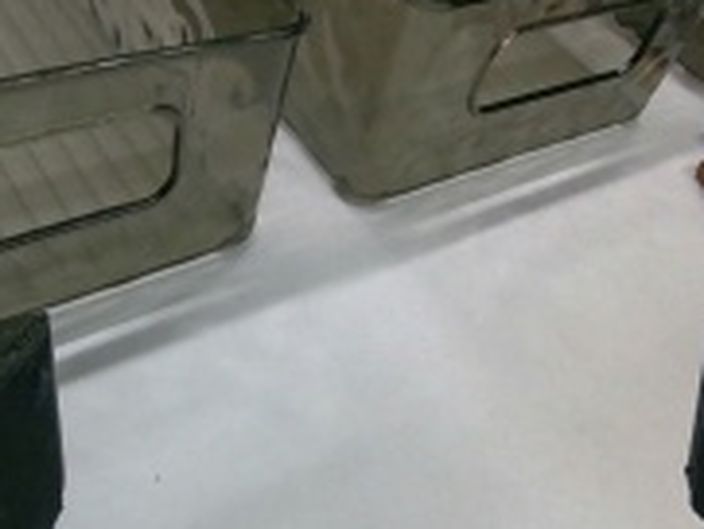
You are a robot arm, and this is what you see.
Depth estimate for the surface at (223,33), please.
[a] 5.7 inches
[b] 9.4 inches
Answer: b
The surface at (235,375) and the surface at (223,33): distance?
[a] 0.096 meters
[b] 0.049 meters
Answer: a
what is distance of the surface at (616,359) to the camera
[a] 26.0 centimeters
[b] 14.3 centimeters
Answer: a
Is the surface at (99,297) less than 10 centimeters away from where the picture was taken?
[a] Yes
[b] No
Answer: b
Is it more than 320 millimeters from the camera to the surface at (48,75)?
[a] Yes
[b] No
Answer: b
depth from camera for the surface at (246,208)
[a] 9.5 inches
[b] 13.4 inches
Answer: a
